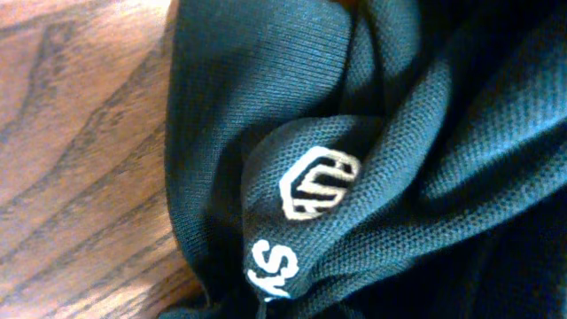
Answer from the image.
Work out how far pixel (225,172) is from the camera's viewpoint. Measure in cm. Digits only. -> 8
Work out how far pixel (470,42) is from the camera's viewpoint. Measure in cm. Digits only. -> 6
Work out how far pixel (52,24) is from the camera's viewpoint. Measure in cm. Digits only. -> 6
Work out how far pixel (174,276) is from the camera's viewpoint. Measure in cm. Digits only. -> 9
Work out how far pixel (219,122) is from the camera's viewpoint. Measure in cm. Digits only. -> 7
